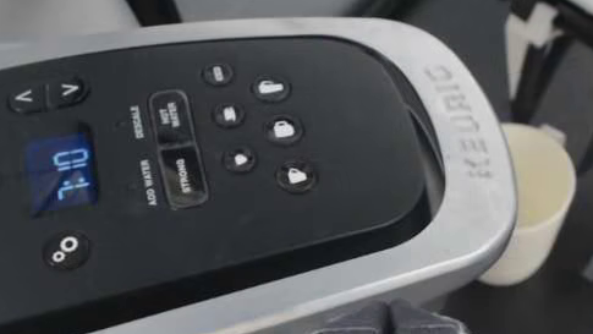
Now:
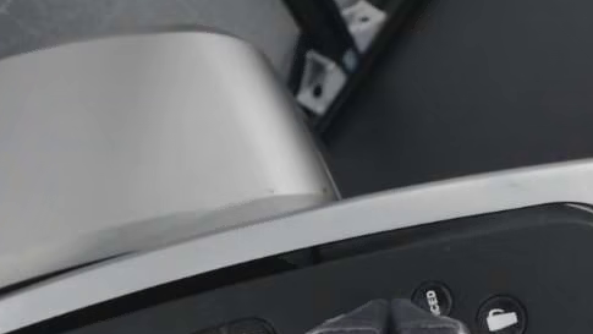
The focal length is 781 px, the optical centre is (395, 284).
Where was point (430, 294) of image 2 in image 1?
[216, 69]
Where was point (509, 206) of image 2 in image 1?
[284, 31]
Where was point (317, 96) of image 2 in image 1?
hidden
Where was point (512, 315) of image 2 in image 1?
[279, 85]
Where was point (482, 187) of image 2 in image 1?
[266, 21]
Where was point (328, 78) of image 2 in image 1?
hidden
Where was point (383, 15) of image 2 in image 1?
hidden
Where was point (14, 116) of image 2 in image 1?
out of view
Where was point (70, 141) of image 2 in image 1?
out of view
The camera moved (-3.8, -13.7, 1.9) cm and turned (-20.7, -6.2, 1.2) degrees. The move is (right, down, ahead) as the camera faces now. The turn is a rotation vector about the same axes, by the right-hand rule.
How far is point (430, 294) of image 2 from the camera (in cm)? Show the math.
In image 1: (216, 69)
Lens distortion: small
Without the rotation = (216, 69) rotated by (20.7, 6.2, -1.2) degrees = (270, -272)
Parallax in y = -272 − 294 = -566 px
Pixels from centre = -272 − 284 = -556 px
Depth = (focal length × move down − pixels from centre × move ahead) / parallax = (781 × (-13.7) − (-556) × 1.9) / (-566) = (-10699.7 − (-1056.4)) / (-566) = -9643.3 / (-566) = 17.0 cm
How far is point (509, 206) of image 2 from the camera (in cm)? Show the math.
In image 1: (284, 31)
Lens distortion: small
Without the rotation = (284, 31) rotated by (20.7, 6.2, -1.2) degrees = (346, -333)
Parallax in y = -333 − 206 = -539 px
Pixels from centre = -333 − 284 = -617 px
Depth = (focal length × move down − pixels from centre × move ahead) / parallax = (781 × (-13.7) − (-617) × 1.9) / (-539) = (-10699.7 − (-1172.3)) / (-539) = -9527.4 / (-539) = 17.7 cm
